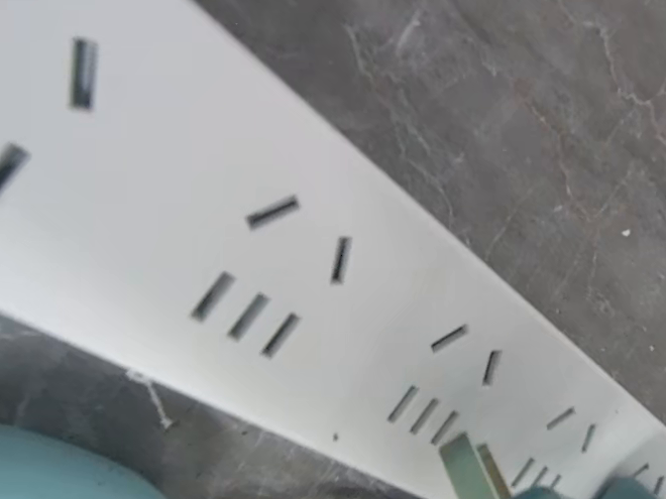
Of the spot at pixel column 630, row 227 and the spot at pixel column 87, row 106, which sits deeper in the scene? spot at pixel column 630, row 227
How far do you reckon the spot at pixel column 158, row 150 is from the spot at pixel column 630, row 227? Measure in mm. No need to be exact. 124
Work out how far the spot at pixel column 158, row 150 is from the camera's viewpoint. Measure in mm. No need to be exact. 111
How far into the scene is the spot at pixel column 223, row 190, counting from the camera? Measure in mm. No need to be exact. 118
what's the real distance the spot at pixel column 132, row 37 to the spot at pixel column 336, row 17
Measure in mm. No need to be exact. 33
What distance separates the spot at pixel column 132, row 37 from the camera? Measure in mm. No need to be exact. 104
